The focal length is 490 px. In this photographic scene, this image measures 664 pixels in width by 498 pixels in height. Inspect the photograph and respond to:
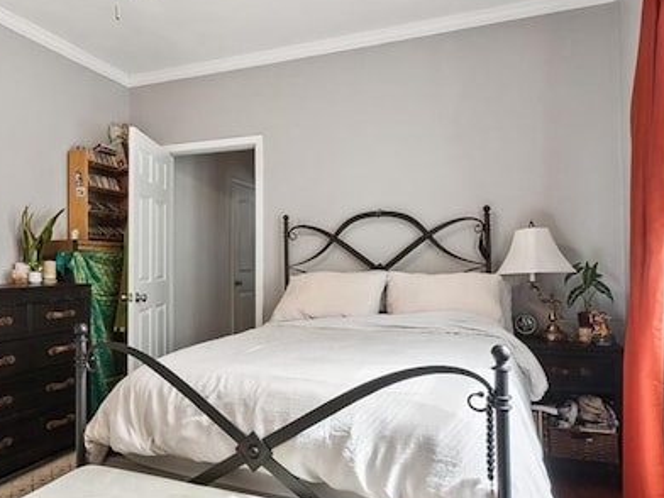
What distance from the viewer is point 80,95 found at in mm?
3661

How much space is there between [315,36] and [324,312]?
2015 millimetres

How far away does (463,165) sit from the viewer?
11.4ft

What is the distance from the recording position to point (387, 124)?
3617 millimetres

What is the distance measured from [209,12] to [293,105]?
35.2 inches

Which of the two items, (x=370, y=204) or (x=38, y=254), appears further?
(x=370, y=204)

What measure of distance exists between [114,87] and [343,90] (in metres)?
1.94

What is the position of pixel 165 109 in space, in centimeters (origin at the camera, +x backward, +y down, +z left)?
(-411, -119, 143)

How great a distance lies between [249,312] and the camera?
563cm

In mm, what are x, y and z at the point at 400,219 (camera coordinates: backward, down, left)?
(-3536, -198, -461)

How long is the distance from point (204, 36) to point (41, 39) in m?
1.13

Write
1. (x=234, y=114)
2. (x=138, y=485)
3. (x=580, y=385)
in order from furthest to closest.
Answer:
(x=234, y=114)
(x=580, y=385)
(x=138, y=485)

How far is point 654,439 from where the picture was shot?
1.92 metres

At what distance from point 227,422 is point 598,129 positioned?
2.93 metres

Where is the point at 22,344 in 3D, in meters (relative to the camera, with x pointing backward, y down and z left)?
(-2.53, 0.54, 1.74)

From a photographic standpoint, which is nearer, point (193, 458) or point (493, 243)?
point (193, 458)

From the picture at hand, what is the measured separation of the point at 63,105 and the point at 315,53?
75.4 inches

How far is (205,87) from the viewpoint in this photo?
401 cm

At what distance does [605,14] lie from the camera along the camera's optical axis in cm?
331

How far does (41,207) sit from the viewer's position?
3.24 m

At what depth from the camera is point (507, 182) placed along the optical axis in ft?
11.1

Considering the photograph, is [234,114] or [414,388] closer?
[414,388]

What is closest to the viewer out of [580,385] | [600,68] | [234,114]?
[580,385]
